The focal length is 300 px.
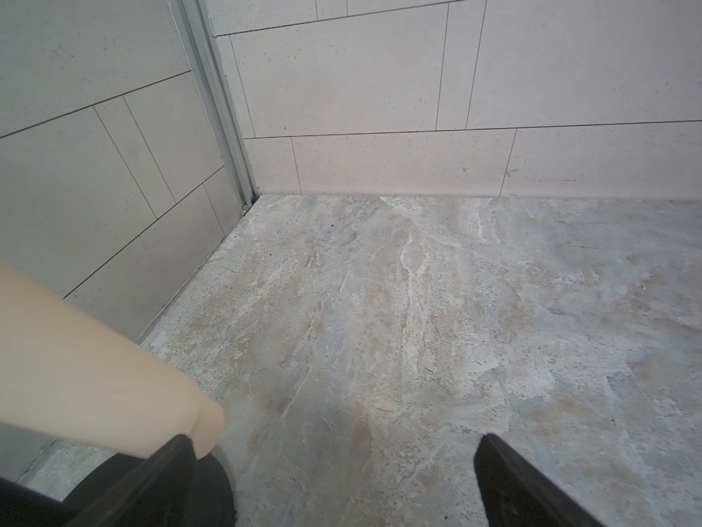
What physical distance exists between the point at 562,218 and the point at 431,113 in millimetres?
202

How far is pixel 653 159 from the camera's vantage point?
0.377 metres

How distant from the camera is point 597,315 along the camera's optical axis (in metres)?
0.255

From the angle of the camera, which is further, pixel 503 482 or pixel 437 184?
pixel 437 184

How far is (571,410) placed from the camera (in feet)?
0.659

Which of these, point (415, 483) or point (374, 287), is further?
point (374, 287)

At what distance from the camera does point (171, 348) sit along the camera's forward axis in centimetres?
26.4

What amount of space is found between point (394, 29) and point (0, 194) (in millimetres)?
415

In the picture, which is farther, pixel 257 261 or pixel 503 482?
pixel 257 261

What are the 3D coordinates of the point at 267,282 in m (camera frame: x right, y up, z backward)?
(-0.093, -0.021, -0.321)

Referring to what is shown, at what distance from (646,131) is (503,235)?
20.4 centimetres

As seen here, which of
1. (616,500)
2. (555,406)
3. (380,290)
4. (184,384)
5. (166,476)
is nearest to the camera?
(166,476)

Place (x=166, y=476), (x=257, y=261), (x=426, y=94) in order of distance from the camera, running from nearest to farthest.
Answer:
(x=166, y=476) < (x=257, y=261) < (x=426, y=94)

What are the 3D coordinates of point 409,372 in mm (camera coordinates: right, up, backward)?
(44, -80, -230)

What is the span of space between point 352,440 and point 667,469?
0.182 metres

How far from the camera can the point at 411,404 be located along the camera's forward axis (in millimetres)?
211

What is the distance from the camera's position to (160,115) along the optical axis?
357 millimetres

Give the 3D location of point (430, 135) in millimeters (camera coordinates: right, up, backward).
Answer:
(107, 164, -420)

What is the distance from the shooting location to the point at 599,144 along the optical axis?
15.02 inches

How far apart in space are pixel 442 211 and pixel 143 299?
0.384 meters

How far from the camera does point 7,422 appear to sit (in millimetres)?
75

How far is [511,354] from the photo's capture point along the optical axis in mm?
234

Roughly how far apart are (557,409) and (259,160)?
0.493 m
